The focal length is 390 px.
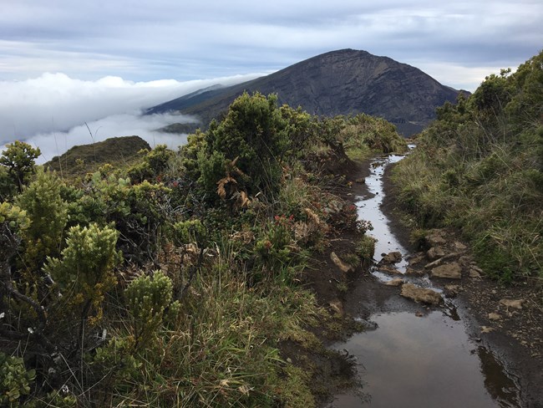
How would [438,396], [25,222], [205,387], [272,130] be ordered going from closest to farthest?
[25,222]
[205,387]
[438,396]
[272,130]

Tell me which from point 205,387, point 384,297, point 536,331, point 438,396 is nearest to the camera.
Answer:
point 205,387

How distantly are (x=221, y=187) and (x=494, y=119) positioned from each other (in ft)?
30.1

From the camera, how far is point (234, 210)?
637 cm

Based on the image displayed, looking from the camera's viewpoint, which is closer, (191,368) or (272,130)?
(191,368)

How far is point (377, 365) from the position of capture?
13.9 feet

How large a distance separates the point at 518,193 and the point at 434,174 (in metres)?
4.24

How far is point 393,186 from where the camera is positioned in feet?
41.8

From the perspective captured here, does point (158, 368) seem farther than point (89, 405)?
Yes

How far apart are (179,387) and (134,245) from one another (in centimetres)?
164

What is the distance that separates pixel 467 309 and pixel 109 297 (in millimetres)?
4700

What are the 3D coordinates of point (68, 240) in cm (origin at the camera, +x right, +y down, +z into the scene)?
(-142, 25, 271)

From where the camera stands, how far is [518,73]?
34.7ft

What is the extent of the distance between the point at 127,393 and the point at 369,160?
56.0ft

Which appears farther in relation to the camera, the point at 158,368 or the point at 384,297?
the point at 384,297

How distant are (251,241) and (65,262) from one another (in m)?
3.09

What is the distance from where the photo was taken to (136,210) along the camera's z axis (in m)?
4.82

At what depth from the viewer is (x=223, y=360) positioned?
11.6 feet

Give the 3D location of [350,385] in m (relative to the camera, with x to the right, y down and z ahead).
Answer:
(0.80, 1.82, 3.93)

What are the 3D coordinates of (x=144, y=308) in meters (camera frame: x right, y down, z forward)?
(-0.95, 0.78, 2.91)

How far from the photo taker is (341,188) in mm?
11945

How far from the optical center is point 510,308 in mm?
5309

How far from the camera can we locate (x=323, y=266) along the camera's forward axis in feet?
20.0
